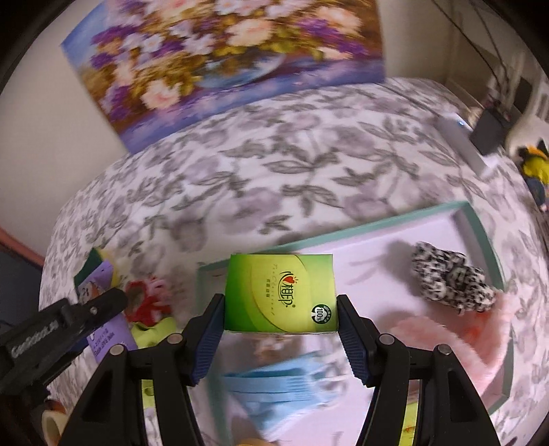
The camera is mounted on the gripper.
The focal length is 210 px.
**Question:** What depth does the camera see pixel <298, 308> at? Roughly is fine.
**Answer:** 11 centimeters.

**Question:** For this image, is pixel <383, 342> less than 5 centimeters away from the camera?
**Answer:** No.

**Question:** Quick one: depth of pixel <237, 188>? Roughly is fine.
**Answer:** 26 centimeters.

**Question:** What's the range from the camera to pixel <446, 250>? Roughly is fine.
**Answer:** 15 centimeters.

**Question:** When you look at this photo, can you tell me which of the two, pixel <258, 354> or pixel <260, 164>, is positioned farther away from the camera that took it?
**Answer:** Pixel <260, 164>.

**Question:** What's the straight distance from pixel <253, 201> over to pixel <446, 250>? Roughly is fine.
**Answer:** 22 centimeters.

